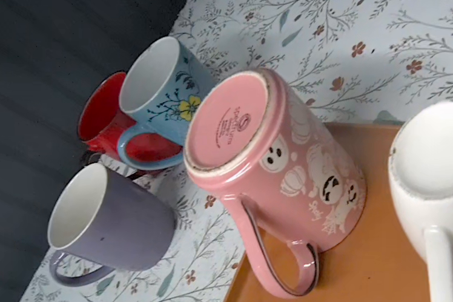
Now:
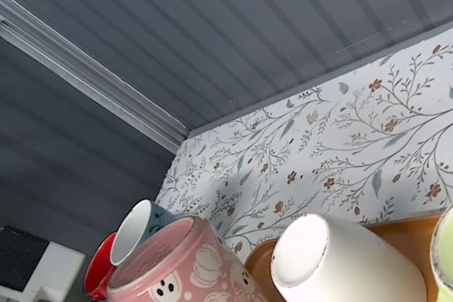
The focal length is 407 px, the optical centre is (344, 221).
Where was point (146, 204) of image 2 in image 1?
[173, 44]
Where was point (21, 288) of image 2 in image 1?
moved
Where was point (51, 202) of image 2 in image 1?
[34, 16]
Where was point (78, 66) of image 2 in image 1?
out of view
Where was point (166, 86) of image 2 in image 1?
out of view
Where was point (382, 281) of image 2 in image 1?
out of view
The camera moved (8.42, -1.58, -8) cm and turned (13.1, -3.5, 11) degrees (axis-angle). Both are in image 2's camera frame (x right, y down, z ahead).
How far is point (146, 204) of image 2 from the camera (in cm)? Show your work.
Same point in image 1: (173, 44)
Lens distortion: small, but non-square pixels can throw off triangulation
Depth ≈ 49.0 cm
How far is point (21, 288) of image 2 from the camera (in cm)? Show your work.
Same point in image 1: it moved, so can't triangulate
Depth ≈ 22.6 cm
